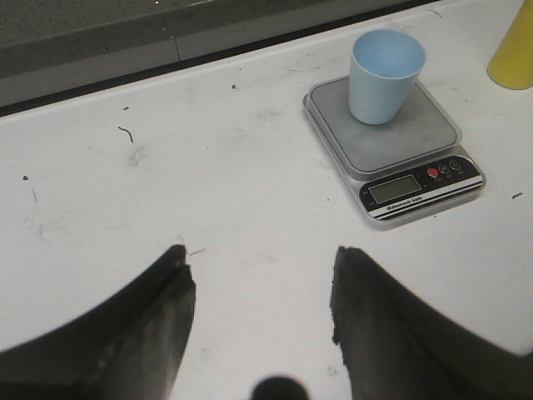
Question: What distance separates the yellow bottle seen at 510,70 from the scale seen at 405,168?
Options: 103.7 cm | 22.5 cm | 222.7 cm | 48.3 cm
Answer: 22.5 cm

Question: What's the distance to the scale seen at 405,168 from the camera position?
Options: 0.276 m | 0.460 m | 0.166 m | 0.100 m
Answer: 0.460 m

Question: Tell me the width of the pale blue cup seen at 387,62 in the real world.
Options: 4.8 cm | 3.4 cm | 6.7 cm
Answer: 6.7 cm

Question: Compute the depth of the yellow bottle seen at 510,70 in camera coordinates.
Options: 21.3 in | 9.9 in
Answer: 21.3 in

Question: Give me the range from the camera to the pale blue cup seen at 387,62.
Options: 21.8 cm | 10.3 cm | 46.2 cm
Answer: 46.2 cm

